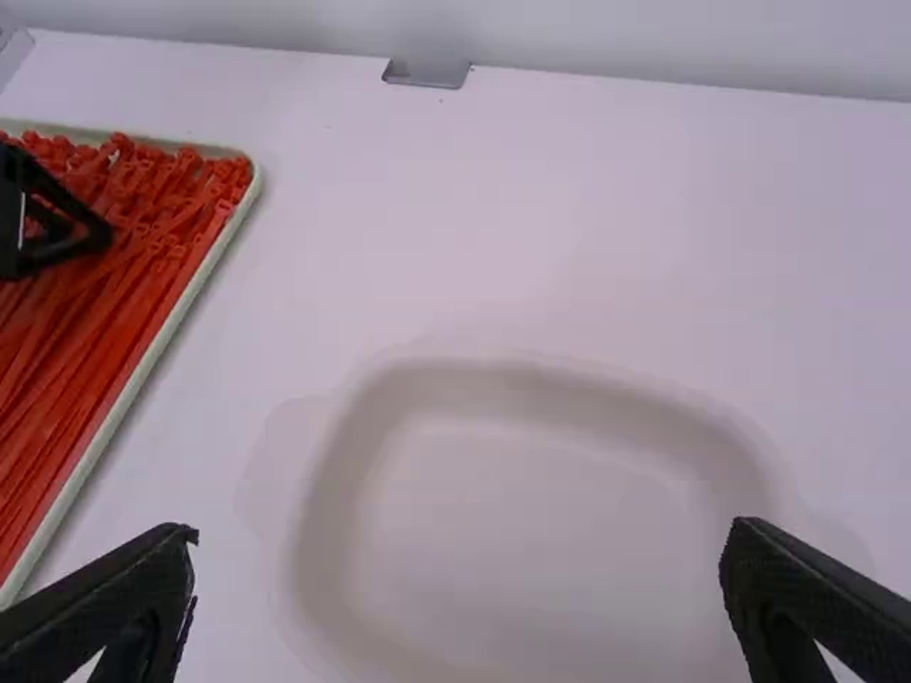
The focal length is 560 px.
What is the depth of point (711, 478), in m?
0.241
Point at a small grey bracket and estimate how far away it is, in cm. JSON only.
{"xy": [429, 74], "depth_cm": 43.1}
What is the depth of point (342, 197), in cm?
36.5
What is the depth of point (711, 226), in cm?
32.8
